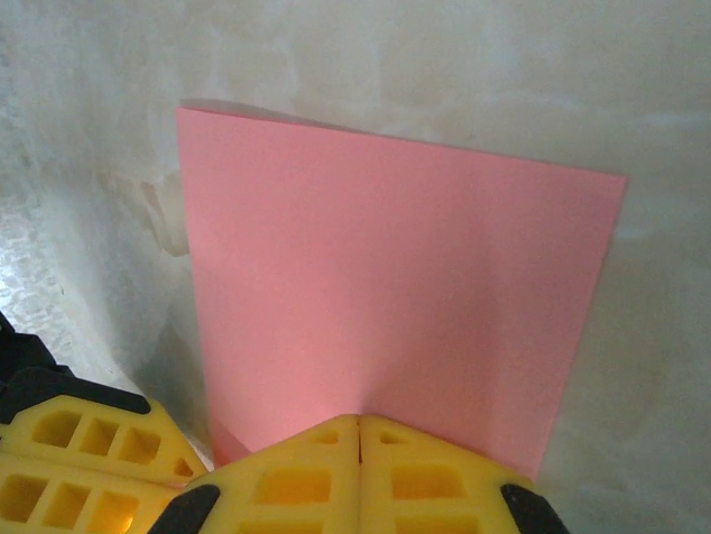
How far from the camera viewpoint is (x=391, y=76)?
0.218 ft

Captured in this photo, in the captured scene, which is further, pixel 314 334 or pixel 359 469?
pixel 314 334

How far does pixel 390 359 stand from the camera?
0.270 ft

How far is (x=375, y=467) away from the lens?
0.069 metres

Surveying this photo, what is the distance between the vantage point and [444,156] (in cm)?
6.4

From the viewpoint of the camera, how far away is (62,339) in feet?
0.865

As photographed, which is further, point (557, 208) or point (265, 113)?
point (265, 113)

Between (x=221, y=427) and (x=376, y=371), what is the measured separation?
3.16 inches

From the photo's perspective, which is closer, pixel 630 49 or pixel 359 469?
pixel 630 49

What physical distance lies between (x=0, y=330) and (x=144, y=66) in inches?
4.41

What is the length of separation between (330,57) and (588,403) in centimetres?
6.6

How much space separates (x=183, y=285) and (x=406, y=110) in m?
0.094

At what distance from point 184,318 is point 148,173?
0.045 m

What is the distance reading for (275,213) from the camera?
9.4 centimetres

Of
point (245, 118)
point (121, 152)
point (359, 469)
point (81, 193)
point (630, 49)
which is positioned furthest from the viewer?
point (81, 193)

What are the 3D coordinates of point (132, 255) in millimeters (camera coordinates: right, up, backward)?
(-78, 4, -153)

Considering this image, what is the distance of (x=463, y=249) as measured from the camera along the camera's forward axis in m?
0.066

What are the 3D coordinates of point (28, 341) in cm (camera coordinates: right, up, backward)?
(-12.4, -2.8, -16.6)

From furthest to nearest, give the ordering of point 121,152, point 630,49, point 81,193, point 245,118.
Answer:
point 81,193 > point 121,152 > point 245,118 > point 630,49

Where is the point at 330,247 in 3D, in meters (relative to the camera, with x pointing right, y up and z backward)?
(-0.005, 0.004, -0.085)

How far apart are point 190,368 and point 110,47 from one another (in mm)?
99

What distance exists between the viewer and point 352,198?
7.8 centimetres

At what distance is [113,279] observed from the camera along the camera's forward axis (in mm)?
174
